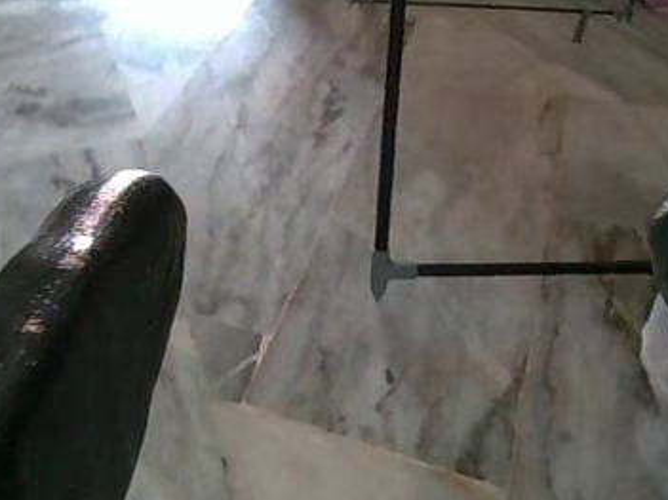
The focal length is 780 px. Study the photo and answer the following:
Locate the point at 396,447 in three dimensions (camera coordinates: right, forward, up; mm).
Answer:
(72, 886, -220)

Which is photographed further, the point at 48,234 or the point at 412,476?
the point at 412,476

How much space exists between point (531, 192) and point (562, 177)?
70 mm

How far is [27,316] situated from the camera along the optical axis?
6.8cm

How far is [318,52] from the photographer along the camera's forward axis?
134.5 centimetres

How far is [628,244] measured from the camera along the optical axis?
3.676 ft

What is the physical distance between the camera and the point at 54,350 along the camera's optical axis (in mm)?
66

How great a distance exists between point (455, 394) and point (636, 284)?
331 millimetres

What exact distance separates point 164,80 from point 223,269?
406mm

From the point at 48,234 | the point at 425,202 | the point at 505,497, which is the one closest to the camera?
the point at 48,234

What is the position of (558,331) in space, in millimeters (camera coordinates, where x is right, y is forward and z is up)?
(293, 1003, -106)

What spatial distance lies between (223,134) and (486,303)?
18.77 inches

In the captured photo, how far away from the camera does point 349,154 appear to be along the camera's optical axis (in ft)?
3.878

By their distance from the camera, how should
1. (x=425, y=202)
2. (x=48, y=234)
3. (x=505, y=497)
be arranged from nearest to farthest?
(x=48, y=234)
(x=505, y=497)
(x=425, y=202)

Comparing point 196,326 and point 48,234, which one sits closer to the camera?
point 48,234

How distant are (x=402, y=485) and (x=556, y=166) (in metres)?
0.591

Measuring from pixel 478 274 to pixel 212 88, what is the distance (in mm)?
546

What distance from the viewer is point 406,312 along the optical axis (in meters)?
1.002

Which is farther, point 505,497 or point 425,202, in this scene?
point 425,202

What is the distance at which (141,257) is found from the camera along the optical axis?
0.085 m

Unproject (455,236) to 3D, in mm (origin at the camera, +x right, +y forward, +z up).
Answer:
(174, 1091, 19)

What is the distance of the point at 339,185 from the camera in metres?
1.138

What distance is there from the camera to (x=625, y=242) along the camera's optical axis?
1.120m
